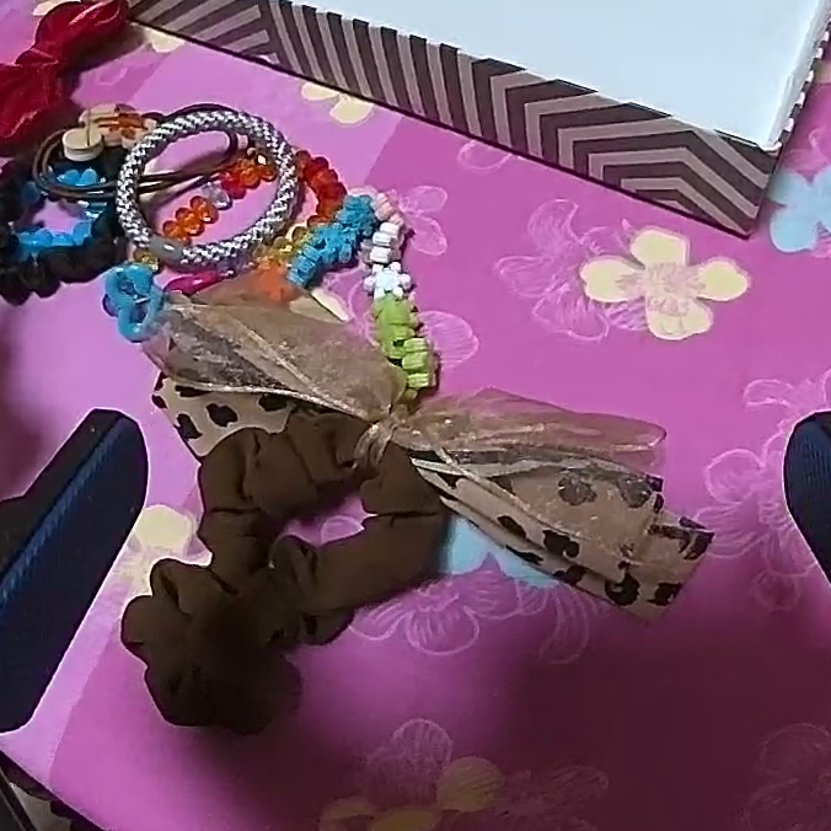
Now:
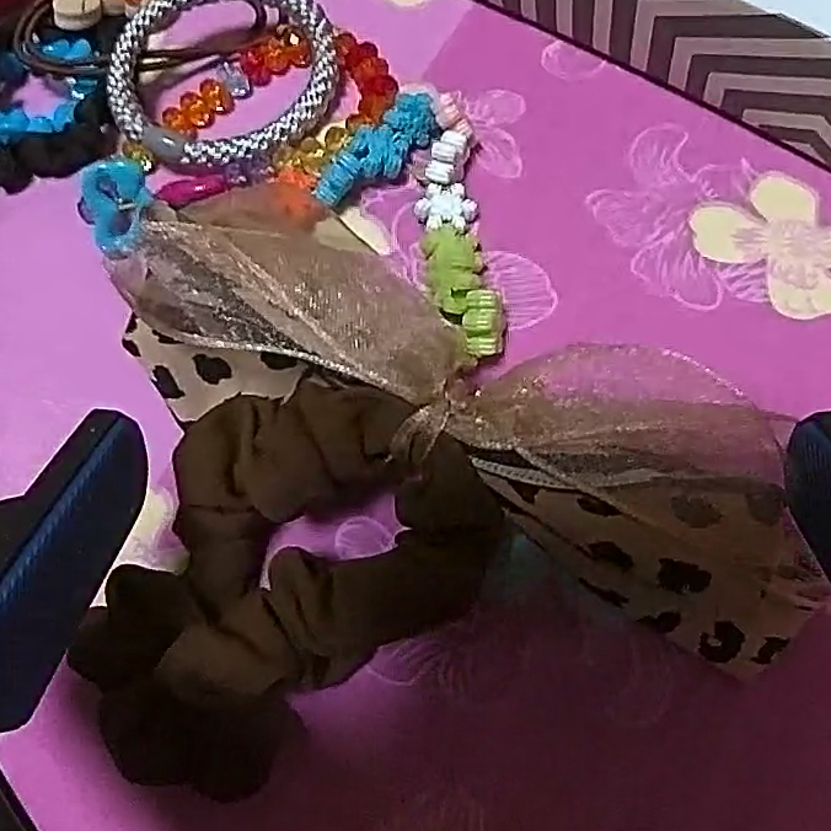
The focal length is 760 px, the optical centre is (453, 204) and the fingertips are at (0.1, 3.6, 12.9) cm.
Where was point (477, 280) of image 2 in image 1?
[412, 333]
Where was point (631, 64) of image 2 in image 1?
[529, 153]
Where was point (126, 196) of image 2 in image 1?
[140, 292]
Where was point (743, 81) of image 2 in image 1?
[615, 158]
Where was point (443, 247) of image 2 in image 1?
[386, 311]
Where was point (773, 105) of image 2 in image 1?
[642, 173]
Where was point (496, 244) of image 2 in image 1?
[428, 305]
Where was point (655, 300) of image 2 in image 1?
[553, 336]
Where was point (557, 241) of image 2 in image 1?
[475, 299]
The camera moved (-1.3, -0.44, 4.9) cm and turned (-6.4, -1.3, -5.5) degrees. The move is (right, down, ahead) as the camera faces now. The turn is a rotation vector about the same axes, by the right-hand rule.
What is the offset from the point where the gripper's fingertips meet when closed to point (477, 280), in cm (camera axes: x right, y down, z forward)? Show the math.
Match in image 1: (412, 333)
Lens distortion: small
Corrected for the turn = (412, 333) rotated by (6.4, 1.3, 5.5) degrees = (422, 243)
Disparity in x = 422 - 477 = -55 px
Pixels from centre = 422 - 453 = -31 px
Depth = (focal length × move right - pixels from centre × move ahead) / disparity = (760 × (-1.3) - (-31) × 4.9) / (-55) = (-988 - (-151.9)) / (-55) = -836.1 / (-55) = 15.2 cm
Right of the camera = (x - centre x) × depth / focal length = (477 - 453) × 15.2 / 760 = 0.5 cm
Down from the camera = (y - centre y) × depth / focal length = (280 - 204) × 15.2 / 760 = 1.5 cm
From the fingertips = (right, down, depth) - fingertips = (0.5, 1.5, 15.2) - (0.1, 3.6, 12.9) = (0.4, -2.1, 2.3) cm
Would closing now pinch that exact spot? no
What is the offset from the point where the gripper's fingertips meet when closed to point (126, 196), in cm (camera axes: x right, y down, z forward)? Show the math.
Match in image 1: (140, 292)
Lens distortion: too large to triangulate
Depth by eye ≈ 16.2 cm
Right of the camera ≈ -7.5 cm
Down from the camera ≈ -0.2 cm
From the fingertips = (right, down, depth) - fingertips = (-7.5, -0.2, 16.2) - (0.1, 3.6, 12.9) = (-7.6, -3.8, 3.3) cm
Would closing now pinch that exact spot? no
